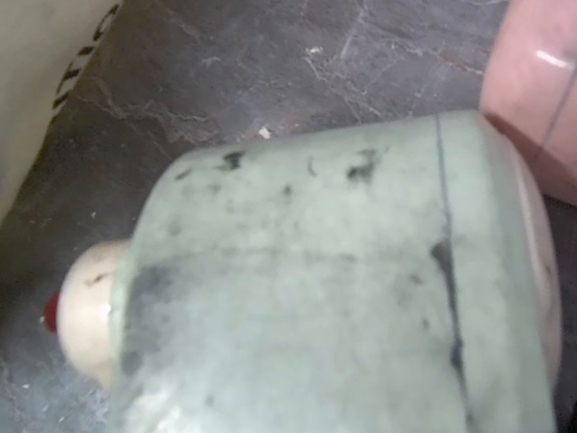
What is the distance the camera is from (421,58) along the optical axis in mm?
125

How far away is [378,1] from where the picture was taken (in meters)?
0.135

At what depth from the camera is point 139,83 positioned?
0.156 m

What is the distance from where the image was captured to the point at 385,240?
0.062 m

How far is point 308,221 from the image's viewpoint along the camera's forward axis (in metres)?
0.067

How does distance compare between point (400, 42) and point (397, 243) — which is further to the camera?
point (400, 42)

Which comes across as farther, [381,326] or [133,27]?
[133,27]

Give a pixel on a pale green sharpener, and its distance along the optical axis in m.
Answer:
(316, 314), 0.062 m

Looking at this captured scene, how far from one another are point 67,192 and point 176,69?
0.152ft

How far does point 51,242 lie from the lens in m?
0.148

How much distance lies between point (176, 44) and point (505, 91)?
0.374ft

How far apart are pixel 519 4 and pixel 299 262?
2.17 inches

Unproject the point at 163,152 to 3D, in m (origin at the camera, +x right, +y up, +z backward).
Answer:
(-0.035, 0.018, -0.145)

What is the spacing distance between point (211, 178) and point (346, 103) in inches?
2.55

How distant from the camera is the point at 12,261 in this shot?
15.1 cm

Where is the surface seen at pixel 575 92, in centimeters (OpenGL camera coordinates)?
(4.7, 1.9, -6.5)

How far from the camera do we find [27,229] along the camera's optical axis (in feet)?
0.499

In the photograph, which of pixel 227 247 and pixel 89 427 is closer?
pixel 227 247
